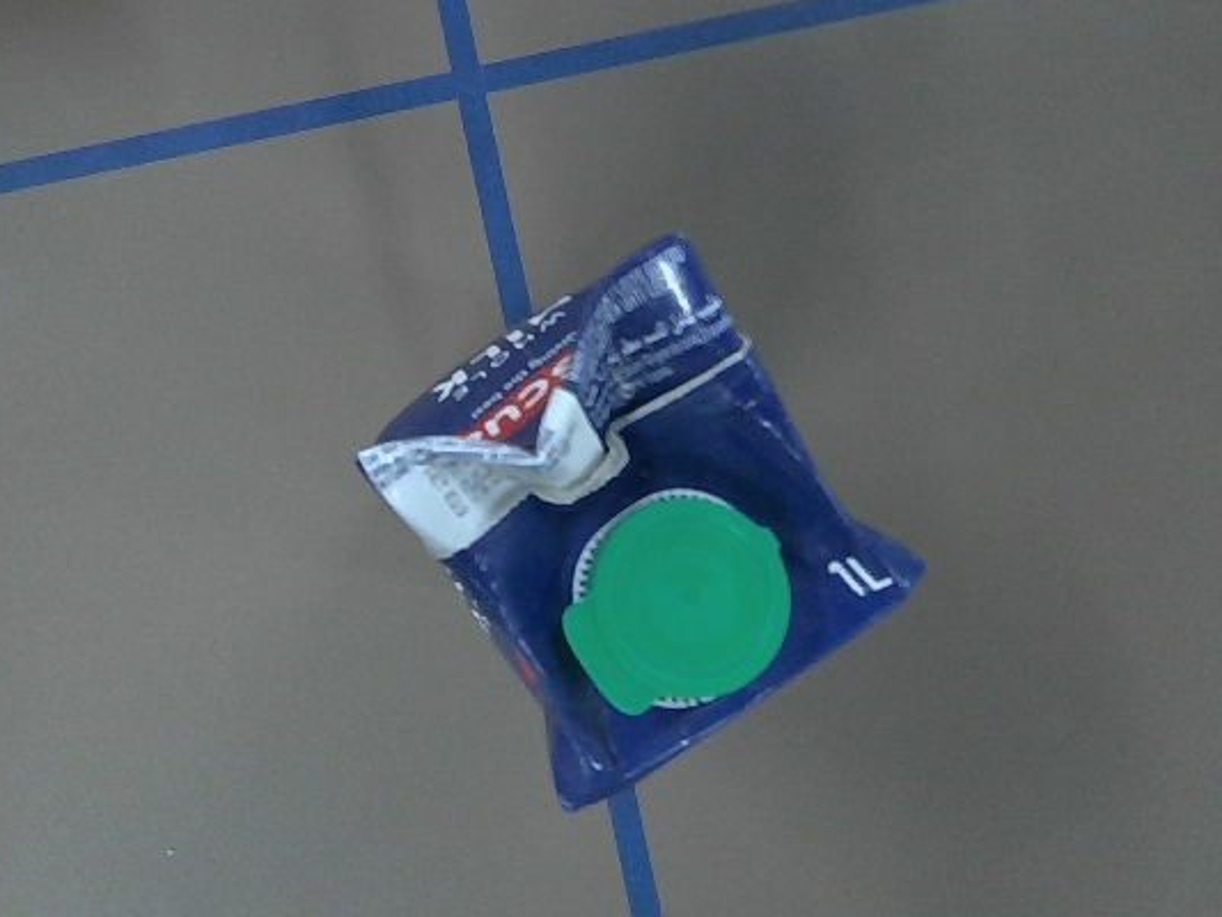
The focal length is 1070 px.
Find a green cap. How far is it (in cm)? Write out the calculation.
Location: (679, 617)
Edge pixels: (563, 625), (784, 574)
Span in pixels = sqrt((784 - 563)**2 + (625 - 574)**2) = 227 px
True span ~ 3.5 cm
Depth = focal length * true span / span in pixels = 1070 * 3.5 / 227 = 16.5 cm
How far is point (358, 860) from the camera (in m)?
0.353
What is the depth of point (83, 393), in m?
0.359
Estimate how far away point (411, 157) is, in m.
0.363
